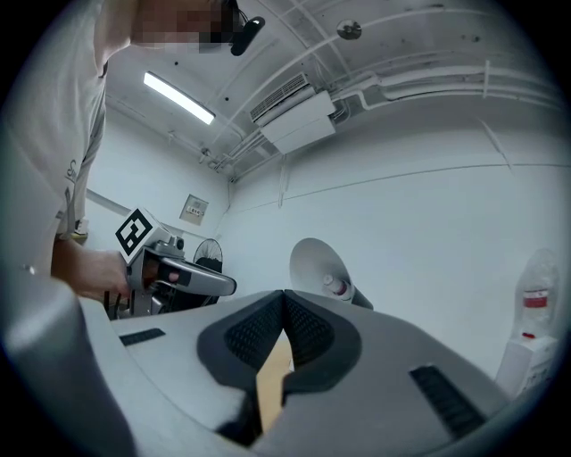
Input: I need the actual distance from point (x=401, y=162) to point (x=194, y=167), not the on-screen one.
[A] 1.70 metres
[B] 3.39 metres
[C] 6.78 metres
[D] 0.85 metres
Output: B
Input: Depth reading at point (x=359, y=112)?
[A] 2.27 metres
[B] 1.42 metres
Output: B
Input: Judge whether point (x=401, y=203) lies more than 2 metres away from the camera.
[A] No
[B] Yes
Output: A
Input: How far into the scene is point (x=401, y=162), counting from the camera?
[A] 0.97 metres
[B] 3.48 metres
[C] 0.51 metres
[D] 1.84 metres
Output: A
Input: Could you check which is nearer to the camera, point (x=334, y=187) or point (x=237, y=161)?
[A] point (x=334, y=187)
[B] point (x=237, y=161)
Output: A
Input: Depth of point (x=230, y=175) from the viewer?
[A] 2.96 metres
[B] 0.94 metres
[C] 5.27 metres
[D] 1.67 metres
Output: A
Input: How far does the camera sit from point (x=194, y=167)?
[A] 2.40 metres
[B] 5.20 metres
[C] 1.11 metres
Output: A
